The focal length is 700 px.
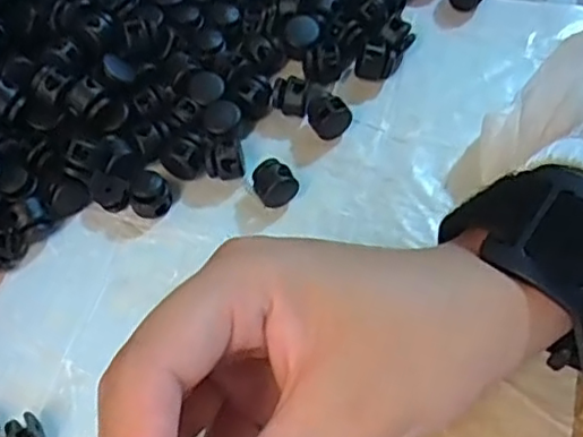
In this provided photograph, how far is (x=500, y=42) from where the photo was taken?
13.02 inches

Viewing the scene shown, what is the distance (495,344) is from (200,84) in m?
0.176

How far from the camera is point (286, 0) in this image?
12.96 inches

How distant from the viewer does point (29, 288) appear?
27.0 cm

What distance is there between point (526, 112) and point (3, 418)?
22.5cm

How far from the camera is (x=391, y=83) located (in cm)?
32.0

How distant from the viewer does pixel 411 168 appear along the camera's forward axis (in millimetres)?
297

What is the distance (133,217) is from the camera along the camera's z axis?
28.5 cm

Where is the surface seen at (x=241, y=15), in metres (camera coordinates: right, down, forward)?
(-0.023, -0.092, 0.324)

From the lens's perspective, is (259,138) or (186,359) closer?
(186,359)

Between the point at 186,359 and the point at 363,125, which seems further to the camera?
the point at 363,125

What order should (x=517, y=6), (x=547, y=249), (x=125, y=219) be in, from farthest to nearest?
1. (x=517, y=6)
2. (x=125, y=219)
3. (x=547, y=249)

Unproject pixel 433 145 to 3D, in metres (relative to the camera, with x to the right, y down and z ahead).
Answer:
(0.060, -0.031, 0.304)

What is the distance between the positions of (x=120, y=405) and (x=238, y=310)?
0.119 feet

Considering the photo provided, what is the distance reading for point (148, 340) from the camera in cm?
15.5

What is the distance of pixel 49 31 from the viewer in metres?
0.304

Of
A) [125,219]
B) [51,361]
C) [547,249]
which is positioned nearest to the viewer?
[547,249]

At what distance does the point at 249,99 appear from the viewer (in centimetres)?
29.7

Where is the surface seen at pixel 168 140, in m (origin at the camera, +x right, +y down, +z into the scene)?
(-0.051, -0.032, 0.288)

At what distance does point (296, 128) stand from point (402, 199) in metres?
0.057

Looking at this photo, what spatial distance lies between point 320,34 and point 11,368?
0.631 feet

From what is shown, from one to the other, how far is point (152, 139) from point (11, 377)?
0.356 feet

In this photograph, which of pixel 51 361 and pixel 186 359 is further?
pixel 51 361
